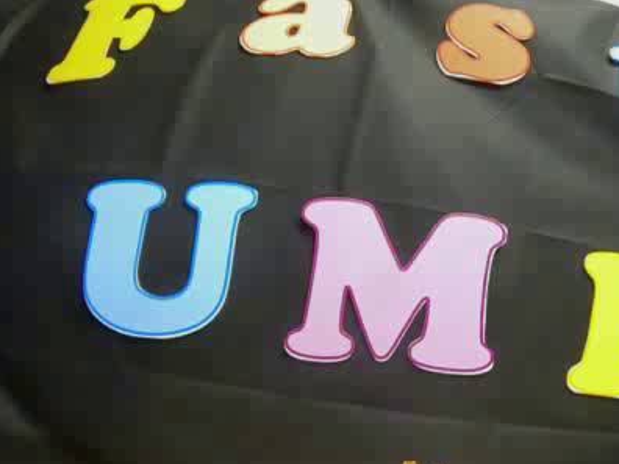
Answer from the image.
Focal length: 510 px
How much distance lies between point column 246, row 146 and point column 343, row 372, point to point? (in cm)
~48.2 cm.

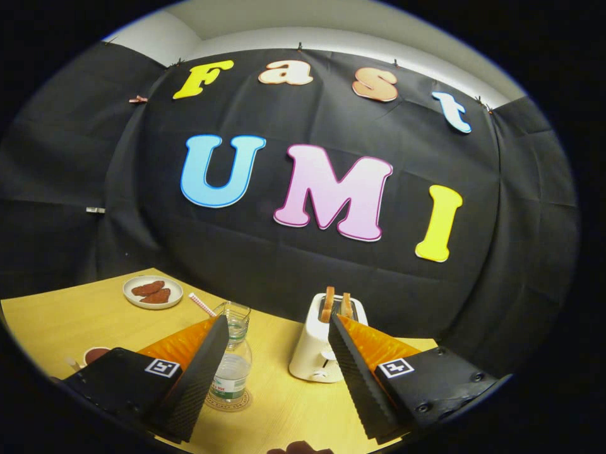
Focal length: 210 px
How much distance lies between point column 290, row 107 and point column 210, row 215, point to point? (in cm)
~53.1 cm.

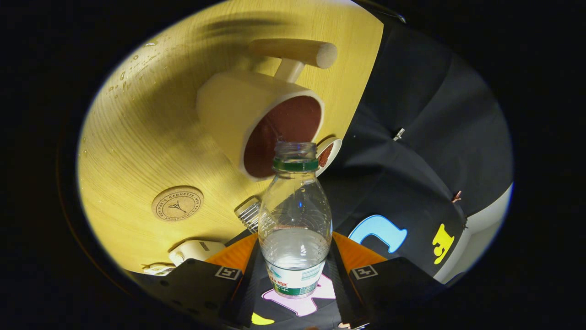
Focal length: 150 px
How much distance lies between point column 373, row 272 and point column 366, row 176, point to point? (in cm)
~74.5 cm.

